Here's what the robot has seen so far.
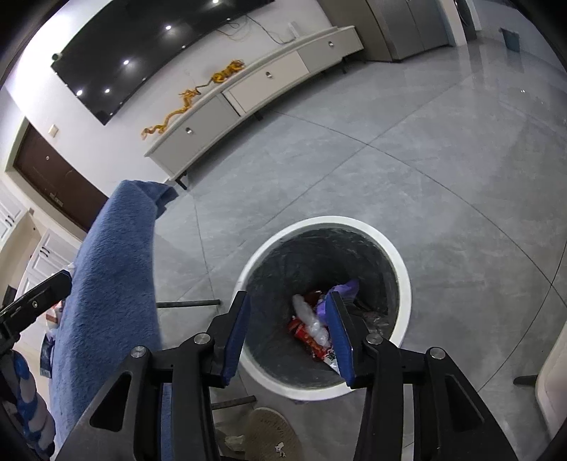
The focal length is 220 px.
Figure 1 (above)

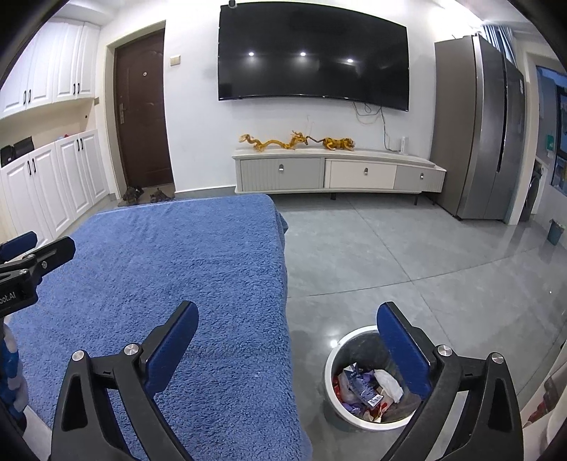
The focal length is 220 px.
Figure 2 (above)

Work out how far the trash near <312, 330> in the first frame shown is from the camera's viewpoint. 0.352 m
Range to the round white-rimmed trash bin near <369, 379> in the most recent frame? 0.443 m
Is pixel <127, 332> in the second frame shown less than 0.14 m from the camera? No
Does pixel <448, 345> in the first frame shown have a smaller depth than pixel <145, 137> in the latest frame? Yes
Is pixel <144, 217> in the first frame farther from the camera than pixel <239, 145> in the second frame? No
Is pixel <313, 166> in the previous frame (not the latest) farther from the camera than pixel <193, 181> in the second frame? No
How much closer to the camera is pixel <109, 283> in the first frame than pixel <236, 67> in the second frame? 0.966 m
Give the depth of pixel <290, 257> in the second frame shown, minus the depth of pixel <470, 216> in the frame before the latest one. 0.689 m
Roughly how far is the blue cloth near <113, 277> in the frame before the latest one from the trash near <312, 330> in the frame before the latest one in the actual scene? 0.323 m
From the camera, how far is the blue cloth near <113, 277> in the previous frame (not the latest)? 0.224 m
